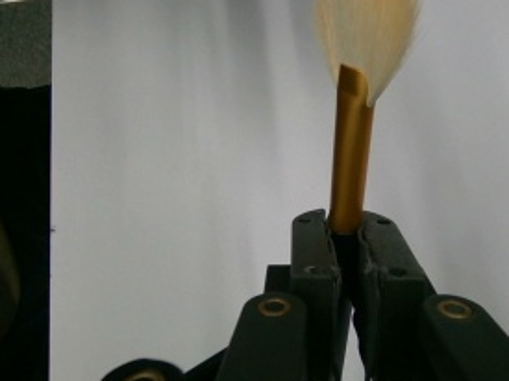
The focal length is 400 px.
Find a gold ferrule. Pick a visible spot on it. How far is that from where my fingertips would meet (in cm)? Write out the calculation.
Where the fingertips would meet: pixel (331, 236), depth ≈ 11.2 cm
Gold ferrule: pixel (352, 167), depth ≈ 9.2 cm
Forward = object depth − fingertip depth = 9.2 − 11.2 = -2.0 cm
Right of the fingertips ≈ 0.3 cm
Down from the fingertips ≈ -1.7 cm
Straight-line distance = √(forward² + right² + down²) = √((-2.0)² + 0.3² + (-1.7)²) = 2.6 cm
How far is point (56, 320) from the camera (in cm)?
21.2
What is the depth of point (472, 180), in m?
0.224
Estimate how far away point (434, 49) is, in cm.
25.0
